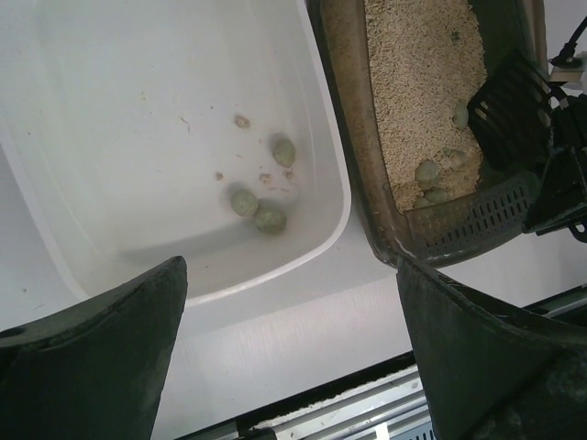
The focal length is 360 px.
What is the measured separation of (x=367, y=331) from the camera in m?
0.464

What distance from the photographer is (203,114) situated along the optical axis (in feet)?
1.281

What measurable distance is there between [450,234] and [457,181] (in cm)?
9.7

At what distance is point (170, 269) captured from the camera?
0.426ft

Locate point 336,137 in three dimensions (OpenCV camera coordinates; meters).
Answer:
(0.039, -0.082, 0.351)

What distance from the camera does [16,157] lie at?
28.5cm

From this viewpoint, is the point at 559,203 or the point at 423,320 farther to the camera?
the point at 559,203

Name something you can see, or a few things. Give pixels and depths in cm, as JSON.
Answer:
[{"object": "white tray", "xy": [138, 137], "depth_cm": 37.6}]

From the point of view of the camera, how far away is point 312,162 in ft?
1.330

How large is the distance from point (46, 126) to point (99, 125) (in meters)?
0.046

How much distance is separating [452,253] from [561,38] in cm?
37.5

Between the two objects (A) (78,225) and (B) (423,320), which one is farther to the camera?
(A) (78,225)

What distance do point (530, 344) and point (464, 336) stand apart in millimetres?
27

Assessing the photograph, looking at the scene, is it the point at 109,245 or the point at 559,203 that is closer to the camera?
the point at 559,203

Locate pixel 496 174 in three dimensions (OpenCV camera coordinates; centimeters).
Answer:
(26.8, -6.2, 47.4)

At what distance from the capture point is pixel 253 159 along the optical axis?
1.340 ft

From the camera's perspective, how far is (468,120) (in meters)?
0.459

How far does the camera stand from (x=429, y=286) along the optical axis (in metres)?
0.113
